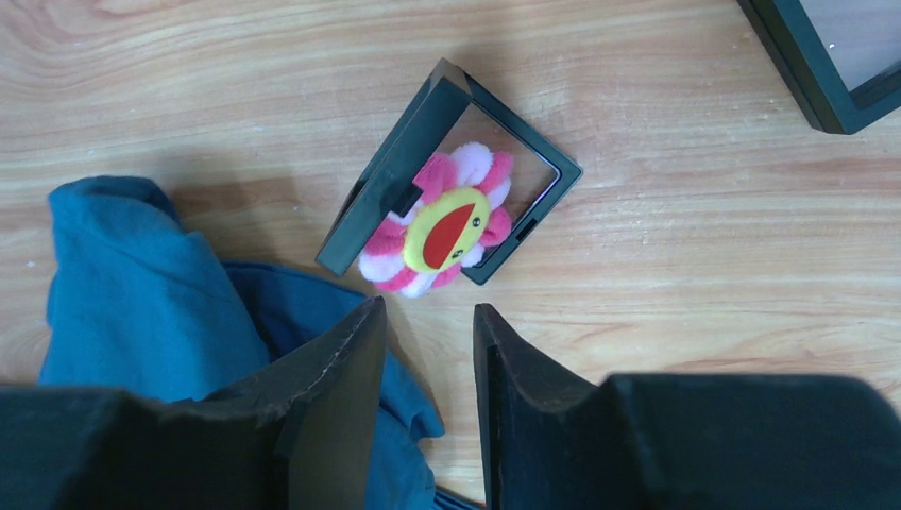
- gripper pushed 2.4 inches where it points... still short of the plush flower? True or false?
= False.
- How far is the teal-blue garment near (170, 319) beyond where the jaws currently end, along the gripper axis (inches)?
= 0.2
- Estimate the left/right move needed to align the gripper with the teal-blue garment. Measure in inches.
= left 3.7
